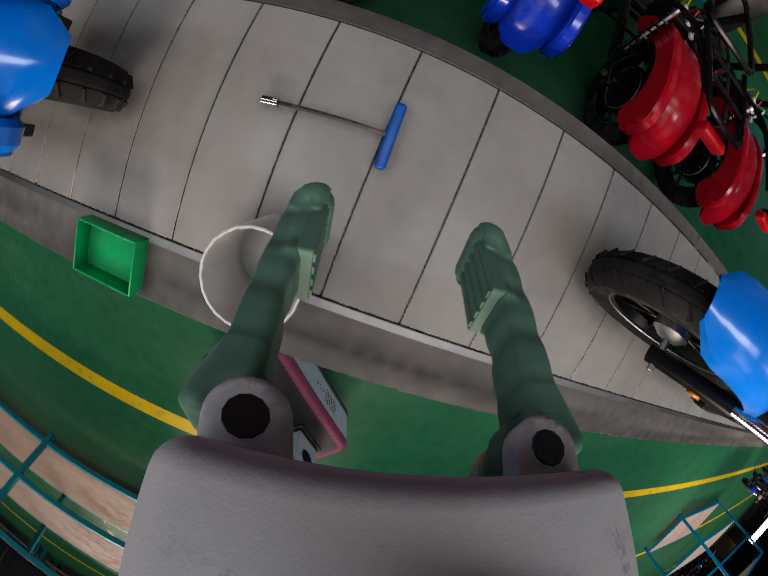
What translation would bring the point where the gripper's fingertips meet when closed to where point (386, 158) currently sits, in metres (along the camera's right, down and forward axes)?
(-0.002, -0.185, 0.367)

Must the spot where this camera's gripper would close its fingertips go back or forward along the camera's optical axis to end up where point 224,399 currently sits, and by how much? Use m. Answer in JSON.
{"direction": "back", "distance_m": 0.079}

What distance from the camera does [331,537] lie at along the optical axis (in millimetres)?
33

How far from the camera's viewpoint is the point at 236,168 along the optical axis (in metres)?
0.497

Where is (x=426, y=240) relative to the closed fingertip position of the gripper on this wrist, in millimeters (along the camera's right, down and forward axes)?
(67, -60, 429)

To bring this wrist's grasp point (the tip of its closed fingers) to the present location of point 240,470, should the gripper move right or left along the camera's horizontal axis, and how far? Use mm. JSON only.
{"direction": "left", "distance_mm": 26}

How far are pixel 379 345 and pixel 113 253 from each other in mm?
578

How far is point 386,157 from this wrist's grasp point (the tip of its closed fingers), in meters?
0.411

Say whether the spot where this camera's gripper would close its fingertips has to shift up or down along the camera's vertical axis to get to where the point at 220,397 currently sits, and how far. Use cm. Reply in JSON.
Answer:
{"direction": "down", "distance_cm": 4.3}

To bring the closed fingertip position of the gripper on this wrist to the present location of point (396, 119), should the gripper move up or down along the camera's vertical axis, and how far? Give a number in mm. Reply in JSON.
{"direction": "up", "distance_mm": 247}

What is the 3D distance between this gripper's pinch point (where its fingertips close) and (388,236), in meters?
0.427

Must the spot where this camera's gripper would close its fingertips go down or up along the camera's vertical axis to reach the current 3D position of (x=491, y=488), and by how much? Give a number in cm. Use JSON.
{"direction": "down", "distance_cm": 5.3}

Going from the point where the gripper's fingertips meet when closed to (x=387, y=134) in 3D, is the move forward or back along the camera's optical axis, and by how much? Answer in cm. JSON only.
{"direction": "forward", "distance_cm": 35.5}

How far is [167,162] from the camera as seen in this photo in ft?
1.567

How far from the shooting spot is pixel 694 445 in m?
1.710

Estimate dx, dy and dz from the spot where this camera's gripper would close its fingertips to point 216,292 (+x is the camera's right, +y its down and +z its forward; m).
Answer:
(-0.238, 0.028, 0.284)

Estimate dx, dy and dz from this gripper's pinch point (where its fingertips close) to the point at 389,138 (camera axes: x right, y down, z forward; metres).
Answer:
(0.003, -0.216, 0.356)

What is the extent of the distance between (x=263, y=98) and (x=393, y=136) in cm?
22.4

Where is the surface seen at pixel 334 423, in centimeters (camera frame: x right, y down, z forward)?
(-14.9, 40.7, 92.9)

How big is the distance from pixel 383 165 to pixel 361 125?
2.97 inches
